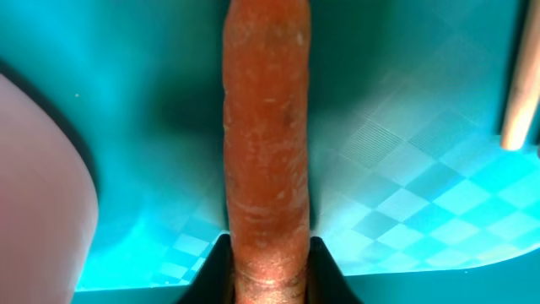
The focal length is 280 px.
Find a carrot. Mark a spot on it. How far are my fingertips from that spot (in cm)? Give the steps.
Where the fingertips would meet: pixel (268, 249), depth: about 9.5 cm
Carrot: pixel (267, 35), depth: about 5.0 cm
Forward = object depth - fingertip depth = 5.0 - 9.5 = -4.5 cm
Right of the fingertips: about 0.0 cm
Down from the fingertips: about -5.5 cm
Straight-line distance = sqrt(forward^2 + right^2 + down^2) = sqrt((-4.5)^2 + 0.0^2 + (-5.5)^2) = 7.1 cm
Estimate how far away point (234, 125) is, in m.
0.06
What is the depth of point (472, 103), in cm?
6.4
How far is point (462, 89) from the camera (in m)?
0.06
